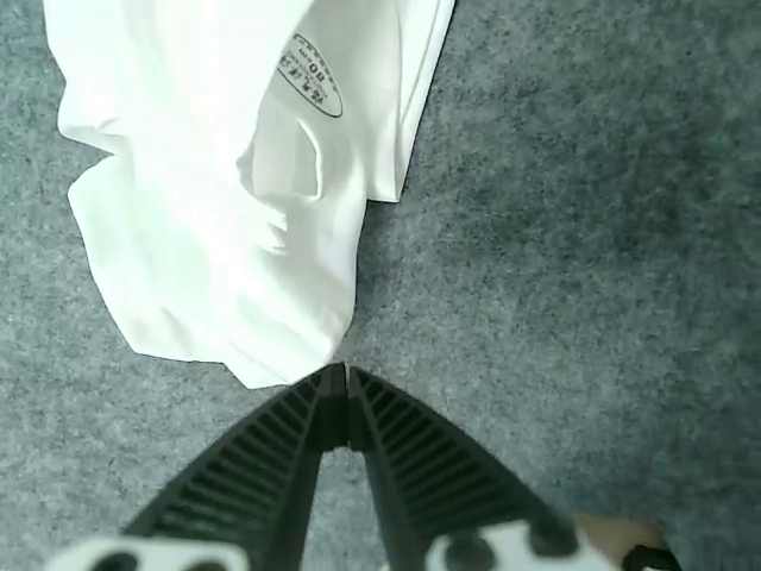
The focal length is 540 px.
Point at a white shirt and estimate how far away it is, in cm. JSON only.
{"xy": [227, 179], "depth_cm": 13.9}
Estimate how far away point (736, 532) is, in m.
0.204
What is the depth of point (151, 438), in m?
0.228
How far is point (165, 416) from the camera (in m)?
0.226
